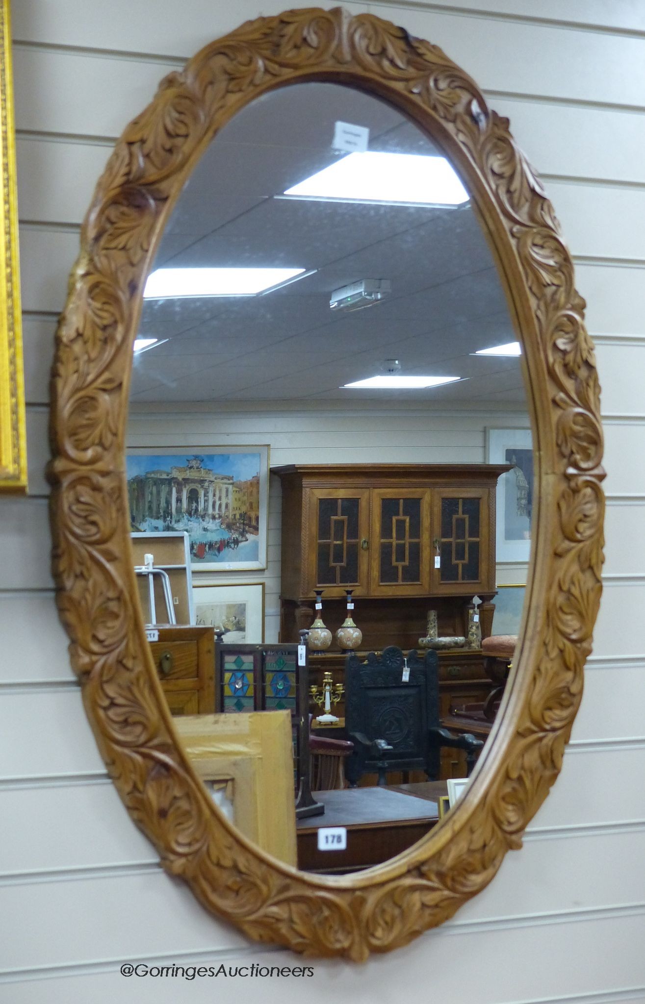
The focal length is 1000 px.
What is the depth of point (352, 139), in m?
1.448
